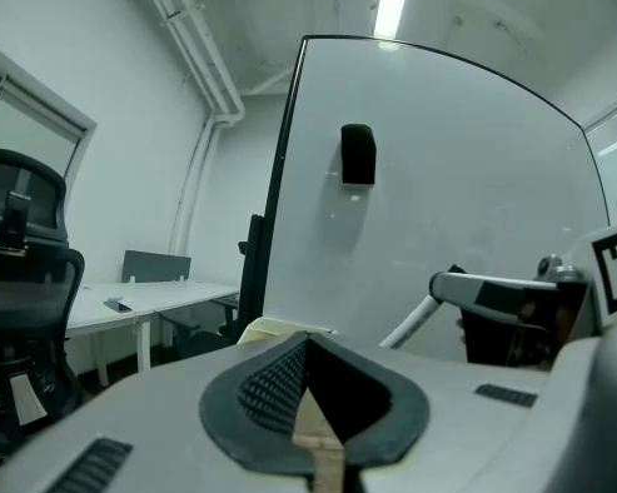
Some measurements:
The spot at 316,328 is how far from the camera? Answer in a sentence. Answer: It's roughly 28 cm from the lens.
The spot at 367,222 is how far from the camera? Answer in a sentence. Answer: It's roughly 29 cm from the lens.
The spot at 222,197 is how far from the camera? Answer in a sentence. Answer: It's roughly 203 cm from the lens.
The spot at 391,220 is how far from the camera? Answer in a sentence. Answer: It's roughly 29 cm from the lens.
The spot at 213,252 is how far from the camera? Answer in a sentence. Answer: It's roughly 199 cm from the lens.
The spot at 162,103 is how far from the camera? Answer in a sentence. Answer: It's roughly 121 cm from the lens.
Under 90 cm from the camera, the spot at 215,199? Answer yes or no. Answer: no
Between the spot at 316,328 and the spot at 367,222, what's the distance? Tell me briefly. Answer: About 19 cm, straight-line.
